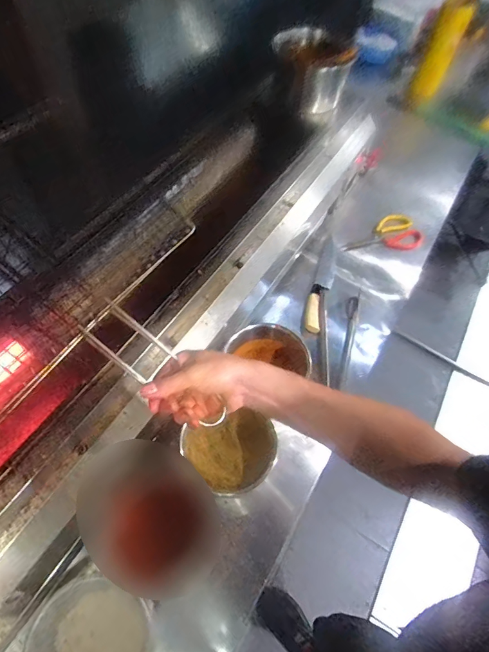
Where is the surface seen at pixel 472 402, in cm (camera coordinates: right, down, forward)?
(87.2, 29.2, 155.7)

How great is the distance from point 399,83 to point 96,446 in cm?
165.0

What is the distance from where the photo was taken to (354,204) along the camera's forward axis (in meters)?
1.35

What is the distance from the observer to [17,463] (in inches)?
19.50

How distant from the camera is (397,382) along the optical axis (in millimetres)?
1591

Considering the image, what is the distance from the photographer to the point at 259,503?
1.25 metres

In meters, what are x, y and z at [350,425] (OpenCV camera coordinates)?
(0.114, 0.107, 0.434)

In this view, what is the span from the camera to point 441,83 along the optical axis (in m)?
1.73

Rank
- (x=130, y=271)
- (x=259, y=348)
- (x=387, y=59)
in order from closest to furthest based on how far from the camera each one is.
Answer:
(x=130, y=271) → (x=259, y=348) → (x=387, y=59)

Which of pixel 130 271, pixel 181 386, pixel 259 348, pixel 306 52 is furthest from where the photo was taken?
pixel 306 52

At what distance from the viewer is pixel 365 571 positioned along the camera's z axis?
3.988ft

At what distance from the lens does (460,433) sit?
63.86 inches

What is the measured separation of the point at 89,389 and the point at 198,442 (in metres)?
0.21

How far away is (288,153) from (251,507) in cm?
102.4

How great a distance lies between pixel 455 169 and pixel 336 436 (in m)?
1.60

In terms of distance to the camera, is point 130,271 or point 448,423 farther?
point 448,423

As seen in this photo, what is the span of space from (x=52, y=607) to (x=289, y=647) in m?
0.84

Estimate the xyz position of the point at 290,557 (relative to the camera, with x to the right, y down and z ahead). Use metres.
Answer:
(0.137, 0.690, 1.208)

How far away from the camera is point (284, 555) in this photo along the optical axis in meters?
1.21

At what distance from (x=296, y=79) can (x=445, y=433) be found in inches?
55.93

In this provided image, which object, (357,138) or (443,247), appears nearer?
(357,138)

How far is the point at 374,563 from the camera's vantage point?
1224 millimetres

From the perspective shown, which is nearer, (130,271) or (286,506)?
(130,271)
